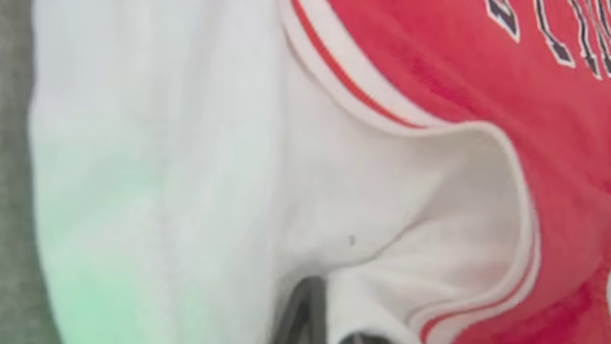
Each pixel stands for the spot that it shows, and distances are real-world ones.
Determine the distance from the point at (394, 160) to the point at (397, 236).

0.8 inches

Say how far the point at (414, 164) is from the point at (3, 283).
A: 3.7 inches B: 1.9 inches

A

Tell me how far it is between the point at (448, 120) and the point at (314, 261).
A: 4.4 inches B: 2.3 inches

B

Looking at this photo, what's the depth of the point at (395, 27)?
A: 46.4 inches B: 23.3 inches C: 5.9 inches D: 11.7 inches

C

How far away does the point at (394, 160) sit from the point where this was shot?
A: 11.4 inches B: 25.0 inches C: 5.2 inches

C

